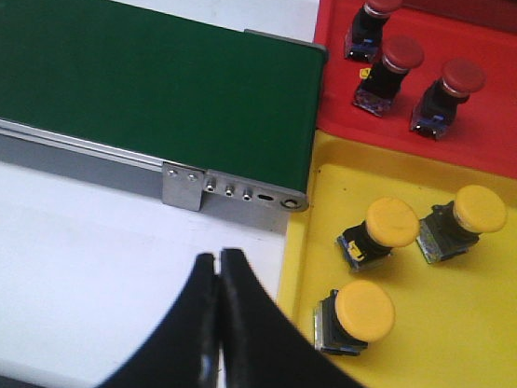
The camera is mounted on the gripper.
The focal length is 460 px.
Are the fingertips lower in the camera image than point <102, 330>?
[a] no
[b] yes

[a] no

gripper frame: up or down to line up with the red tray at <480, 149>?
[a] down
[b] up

[a] down

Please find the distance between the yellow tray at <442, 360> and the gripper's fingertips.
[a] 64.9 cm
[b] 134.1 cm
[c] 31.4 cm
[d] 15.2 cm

[c] 31.4 cm

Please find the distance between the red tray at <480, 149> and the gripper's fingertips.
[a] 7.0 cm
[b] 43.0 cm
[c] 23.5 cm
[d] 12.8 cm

[b] 43.0 cm

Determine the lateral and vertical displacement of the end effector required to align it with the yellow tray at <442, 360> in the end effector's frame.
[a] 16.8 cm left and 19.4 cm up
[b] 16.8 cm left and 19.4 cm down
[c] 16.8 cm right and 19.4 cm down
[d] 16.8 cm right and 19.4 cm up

[c] 16.8 cm right and 19.4 cm down

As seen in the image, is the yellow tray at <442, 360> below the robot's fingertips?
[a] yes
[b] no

[a] yes

